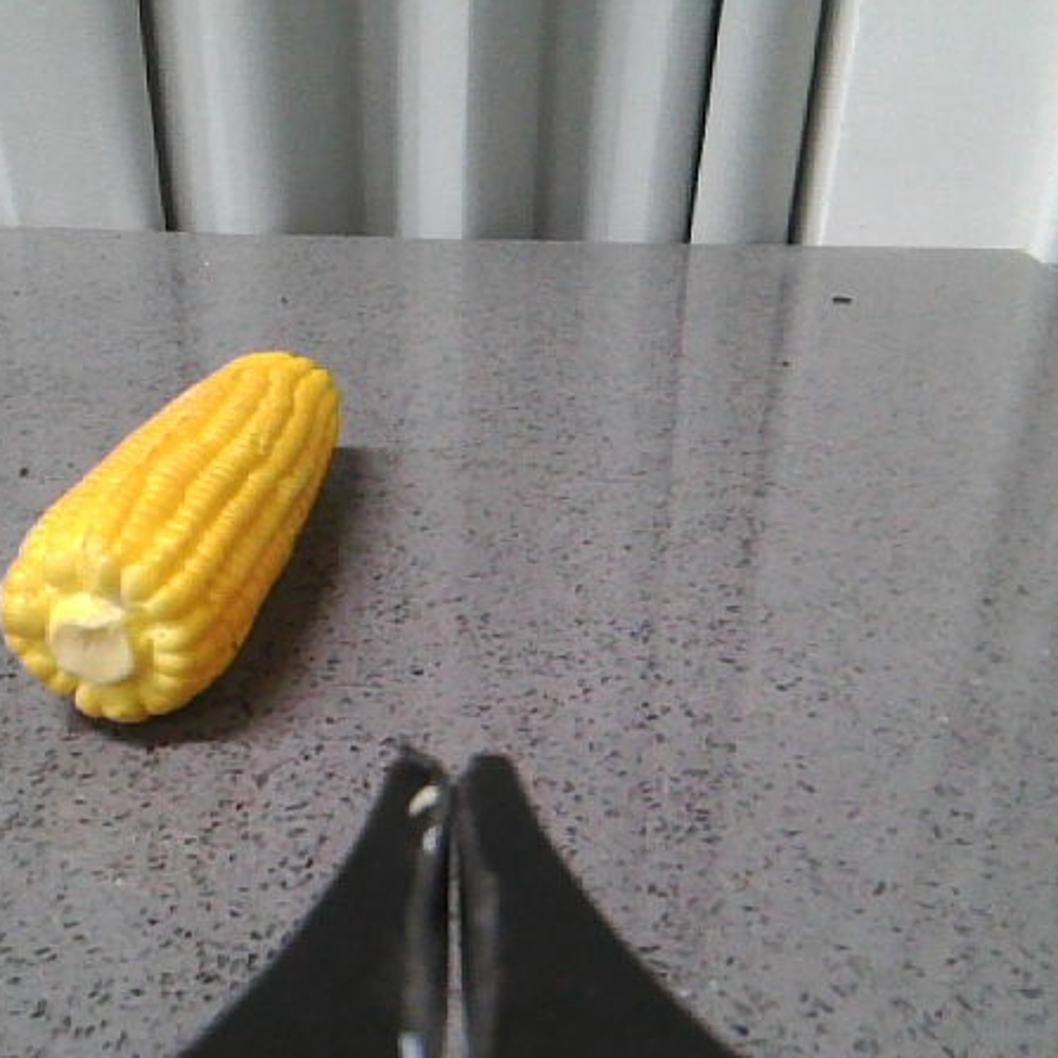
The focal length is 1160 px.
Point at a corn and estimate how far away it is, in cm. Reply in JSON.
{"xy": [136, 588], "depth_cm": 23.1}
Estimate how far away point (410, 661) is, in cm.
27.8
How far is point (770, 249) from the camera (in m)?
0.63
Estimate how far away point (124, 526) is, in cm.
23.9
